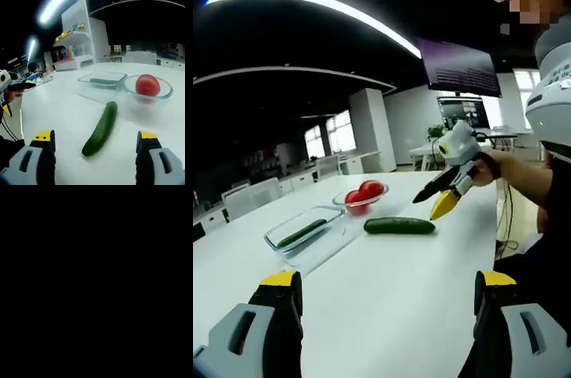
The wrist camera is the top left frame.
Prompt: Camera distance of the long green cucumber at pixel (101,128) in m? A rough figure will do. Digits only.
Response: 0.15

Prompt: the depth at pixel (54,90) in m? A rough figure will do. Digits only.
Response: 0.49

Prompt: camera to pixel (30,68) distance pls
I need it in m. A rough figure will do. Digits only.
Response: 4.70

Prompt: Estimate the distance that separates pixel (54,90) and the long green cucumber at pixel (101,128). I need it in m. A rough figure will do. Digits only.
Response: 0.45

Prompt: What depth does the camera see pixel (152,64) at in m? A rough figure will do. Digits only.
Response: 0.79

